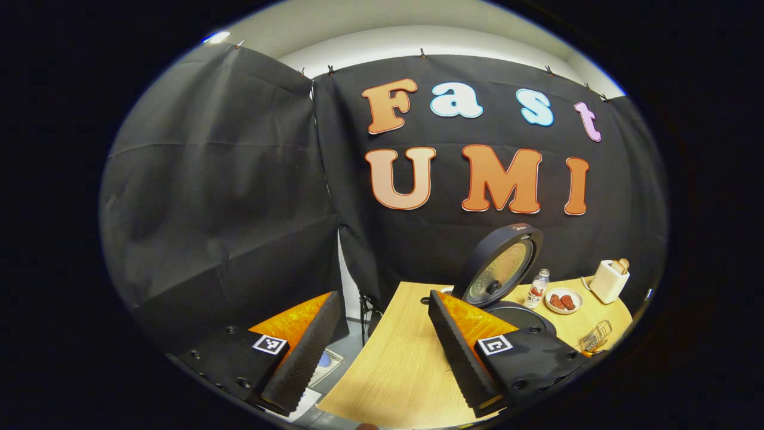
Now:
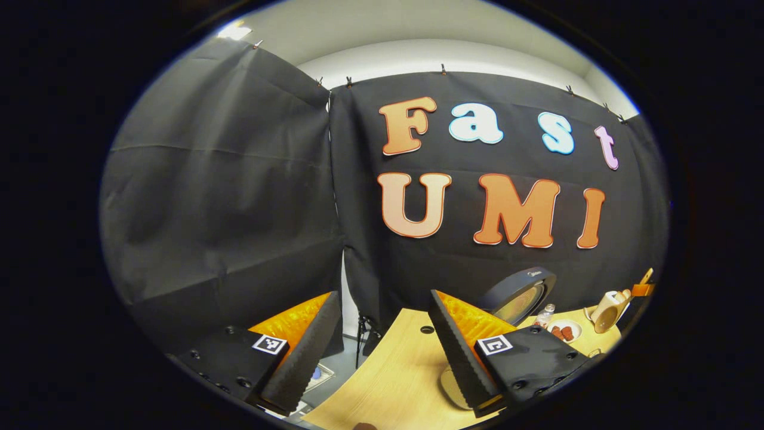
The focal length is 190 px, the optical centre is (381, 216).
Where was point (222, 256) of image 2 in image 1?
[224, 241]
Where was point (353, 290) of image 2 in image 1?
[351, 268]
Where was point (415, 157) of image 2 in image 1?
[399, 134]
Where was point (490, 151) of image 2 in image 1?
[472, 124]
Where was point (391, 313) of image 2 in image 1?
[390, 288]
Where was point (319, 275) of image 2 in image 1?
[317, 255]
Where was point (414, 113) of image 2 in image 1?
[396, 94]
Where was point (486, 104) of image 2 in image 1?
[465, 83]
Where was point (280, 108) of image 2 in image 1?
[266, 99]
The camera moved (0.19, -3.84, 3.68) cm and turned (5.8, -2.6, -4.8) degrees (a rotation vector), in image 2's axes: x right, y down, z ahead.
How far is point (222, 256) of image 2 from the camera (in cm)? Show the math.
In image 1: (224, 241)
Lens distortion: too large to triangulate
Depth ~ 37.2 cm
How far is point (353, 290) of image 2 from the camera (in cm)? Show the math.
In image 1: (351, 268)
Lens distortion: too large to triangulate
Depth ~ 101.9 cm
